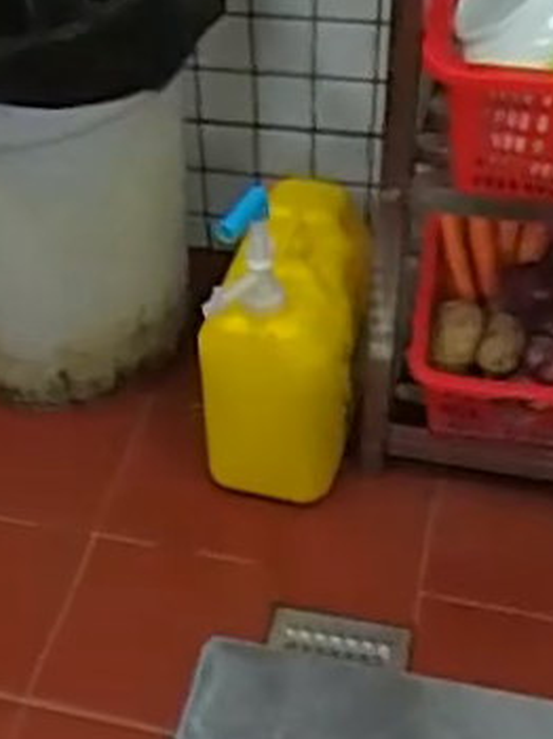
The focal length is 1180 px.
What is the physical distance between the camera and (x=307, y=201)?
64.19 inches

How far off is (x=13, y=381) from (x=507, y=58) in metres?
0.901

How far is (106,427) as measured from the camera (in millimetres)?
1780

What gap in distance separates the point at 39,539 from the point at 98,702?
26.9cm

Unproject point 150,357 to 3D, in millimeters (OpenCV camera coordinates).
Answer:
(-192, -17, 1791)

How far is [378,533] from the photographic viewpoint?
1667 mm

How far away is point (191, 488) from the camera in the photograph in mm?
1726

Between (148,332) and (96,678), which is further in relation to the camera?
(148,332)

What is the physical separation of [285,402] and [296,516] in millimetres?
201

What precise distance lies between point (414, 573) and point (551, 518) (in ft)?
0.816

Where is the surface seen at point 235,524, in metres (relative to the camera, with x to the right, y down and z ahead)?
(-0.060, 0.225, 1.693)

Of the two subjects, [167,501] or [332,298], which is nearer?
[332,298]

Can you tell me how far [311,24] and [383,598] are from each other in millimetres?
818

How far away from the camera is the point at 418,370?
1.686 metres

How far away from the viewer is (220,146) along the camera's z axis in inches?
74.27

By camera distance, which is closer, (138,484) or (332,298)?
(332,298)

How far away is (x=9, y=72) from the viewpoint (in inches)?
53.61

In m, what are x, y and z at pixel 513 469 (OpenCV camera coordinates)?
(0.339, 0.147, 1.733)

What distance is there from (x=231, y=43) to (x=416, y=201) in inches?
19.50

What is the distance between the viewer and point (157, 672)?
1582 millimetres

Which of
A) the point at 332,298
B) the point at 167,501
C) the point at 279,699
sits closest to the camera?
the point at 279,699

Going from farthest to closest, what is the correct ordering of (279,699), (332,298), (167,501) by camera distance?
(167,501) > (332,298) > (279,699)

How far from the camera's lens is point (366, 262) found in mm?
1641
